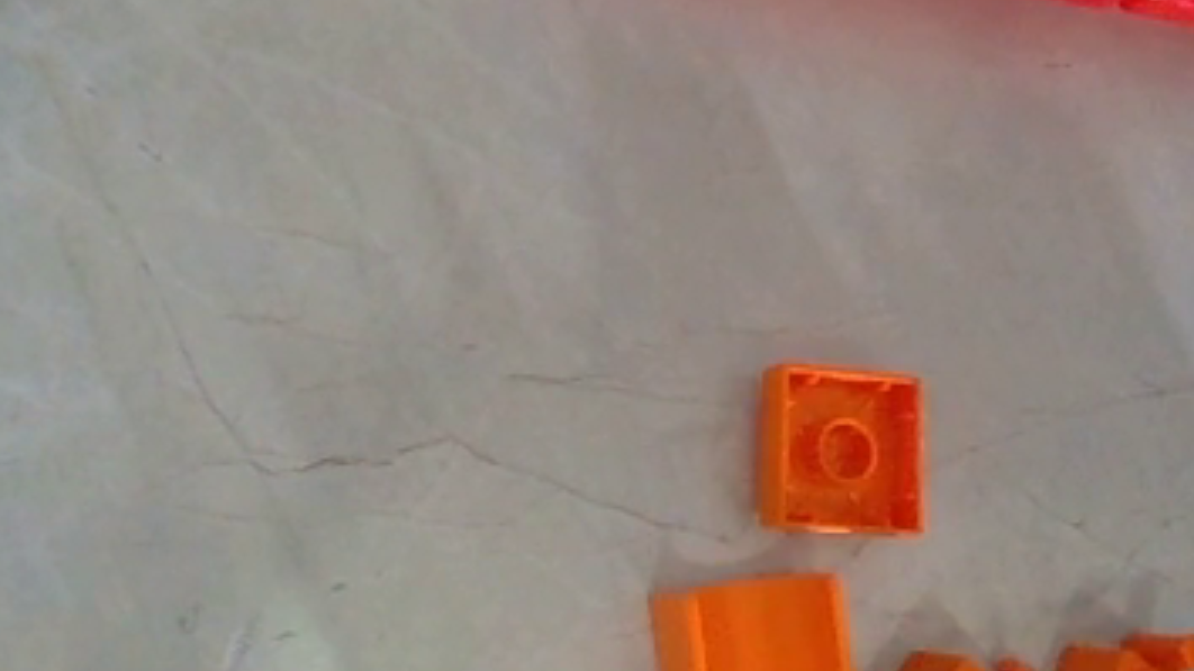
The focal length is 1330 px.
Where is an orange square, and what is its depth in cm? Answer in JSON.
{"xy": [841, 433], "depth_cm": 26.6}
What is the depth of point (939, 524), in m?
0.277
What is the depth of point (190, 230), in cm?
24.0
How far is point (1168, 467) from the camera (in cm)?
30.1
